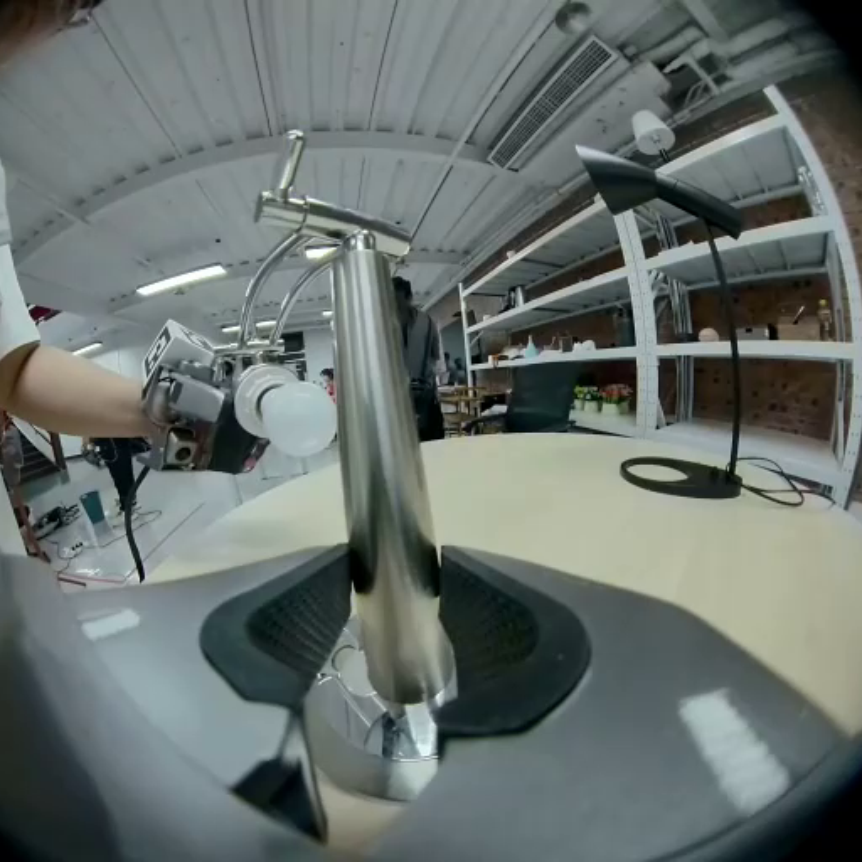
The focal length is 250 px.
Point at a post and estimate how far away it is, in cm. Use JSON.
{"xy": [388, 512], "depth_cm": 9.8}
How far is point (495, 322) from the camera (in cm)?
212.1
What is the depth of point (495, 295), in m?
2.635
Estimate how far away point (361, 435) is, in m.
0.100
